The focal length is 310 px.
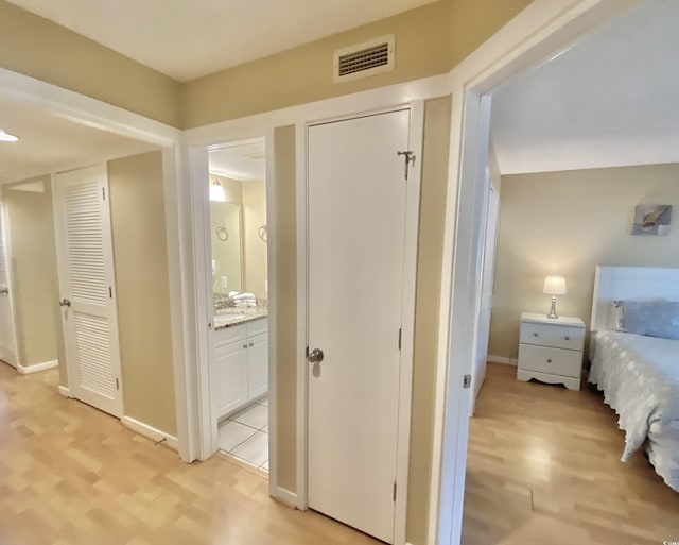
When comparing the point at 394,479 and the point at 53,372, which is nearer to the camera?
the point at 394,479

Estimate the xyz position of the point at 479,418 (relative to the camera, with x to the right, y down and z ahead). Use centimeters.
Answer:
(123, 128, 271)

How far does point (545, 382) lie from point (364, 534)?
2.84 meters

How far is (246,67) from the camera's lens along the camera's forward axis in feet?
5.36

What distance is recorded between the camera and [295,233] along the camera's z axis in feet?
5.21

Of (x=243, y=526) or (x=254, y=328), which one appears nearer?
(x=243, y=526)

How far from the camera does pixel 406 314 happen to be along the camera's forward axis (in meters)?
1.36

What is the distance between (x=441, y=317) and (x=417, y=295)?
0.14 metres

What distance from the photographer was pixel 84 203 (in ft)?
8.04

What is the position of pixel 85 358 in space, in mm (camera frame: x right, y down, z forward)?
(-2235, 756, 2707)

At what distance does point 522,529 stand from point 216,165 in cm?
336

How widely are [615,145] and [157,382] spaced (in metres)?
4.23

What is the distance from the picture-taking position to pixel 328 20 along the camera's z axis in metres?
1.31

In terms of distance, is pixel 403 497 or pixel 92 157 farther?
pixel 92 157

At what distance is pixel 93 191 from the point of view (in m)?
2.37

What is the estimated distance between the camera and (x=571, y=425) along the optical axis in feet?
8.61

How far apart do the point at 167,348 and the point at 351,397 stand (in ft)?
4.51

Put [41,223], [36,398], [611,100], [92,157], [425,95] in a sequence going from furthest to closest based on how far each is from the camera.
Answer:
1. [41,223]
2. [36,398]
3. [92,157]
4. [611,100]
5. [425,95]

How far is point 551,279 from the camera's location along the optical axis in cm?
346

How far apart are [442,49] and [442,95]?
0.17 metres

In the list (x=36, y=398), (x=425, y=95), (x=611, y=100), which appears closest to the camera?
(x=425, y=95)

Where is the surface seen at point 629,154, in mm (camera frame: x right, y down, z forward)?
(2819, -1144, 2990)

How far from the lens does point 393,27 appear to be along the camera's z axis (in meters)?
1.27
